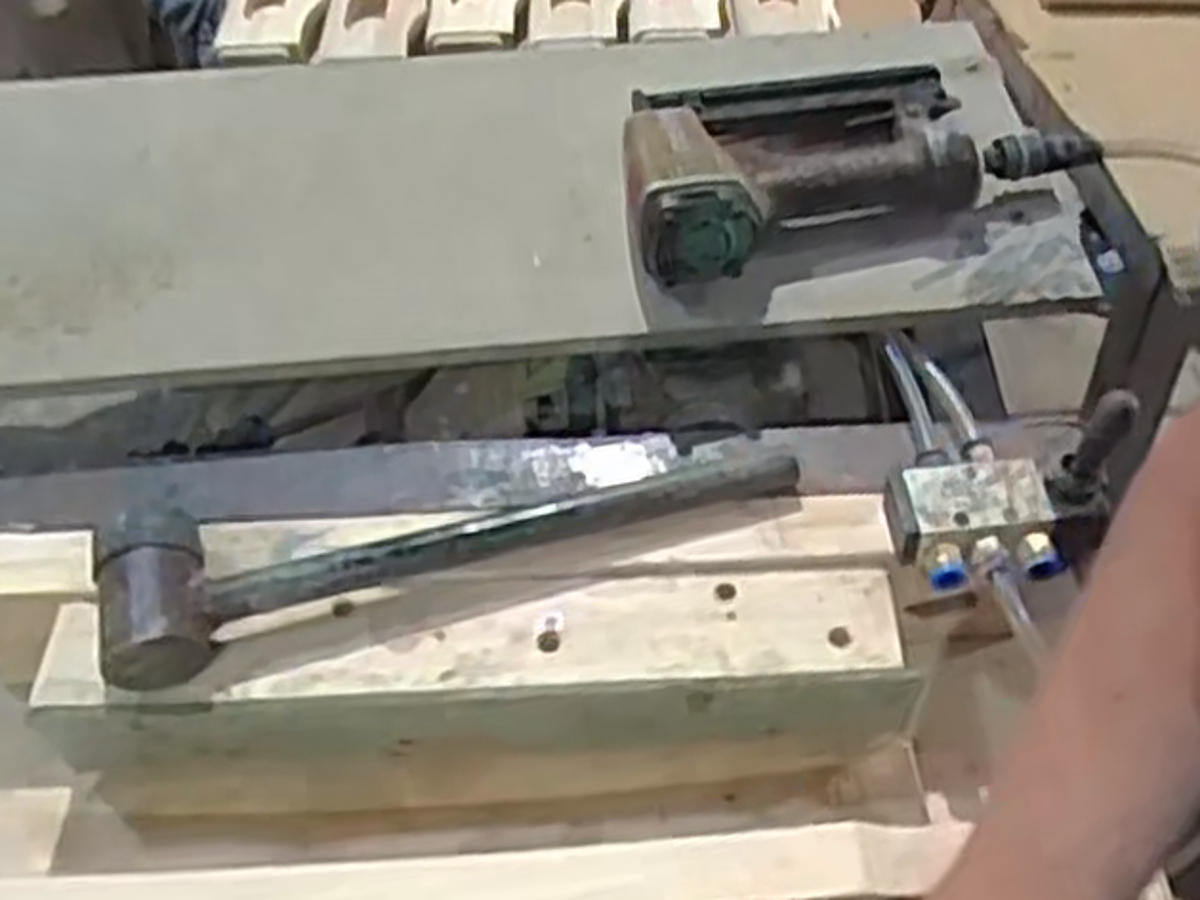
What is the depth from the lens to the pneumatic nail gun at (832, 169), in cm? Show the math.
Edges: (624, 196), (1099, 148)
Real span across the line of sight ≈ 27.5 cm
Span in pixels = sqrt((1099 - 624)^2 + (196 - 148)^2) = 477 px
Focal length ≈ 1310 px
Depth = focal length * real span / span in pixels = 1310 * 27.5 / 477 = 75.5 cm
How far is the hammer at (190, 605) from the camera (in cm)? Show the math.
Edges: (92, 557), (796, 491)
Real span across the line of sight ≈ 34.0 cm
Span in pixels = sqrt((796 - 92)^2 + (557 - 491)^2) = 707 px
Depth = focal length * real span / span in pixels = 1310 * 34.0 / 707 = 63.0 cm
